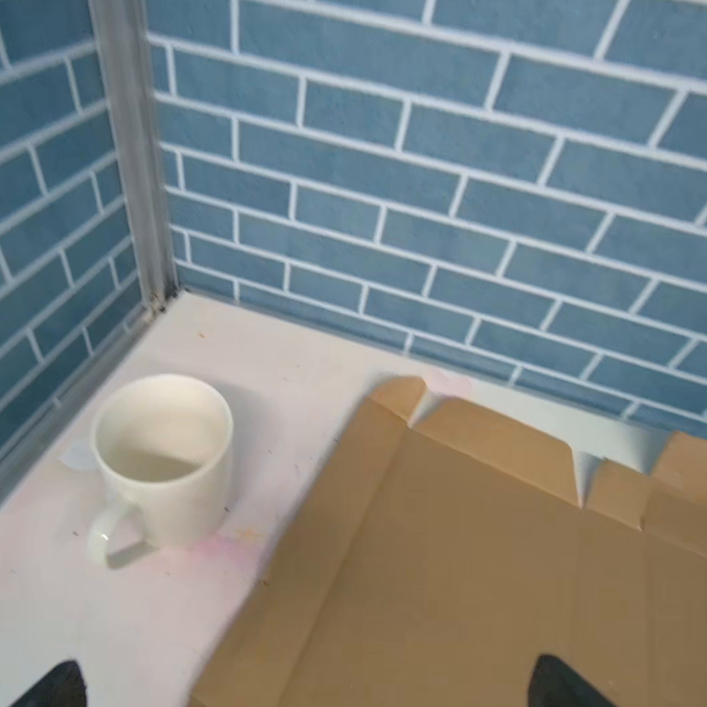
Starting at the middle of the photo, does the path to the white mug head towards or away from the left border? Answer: towards
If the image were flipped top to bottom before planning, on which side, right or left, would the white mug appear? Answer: left
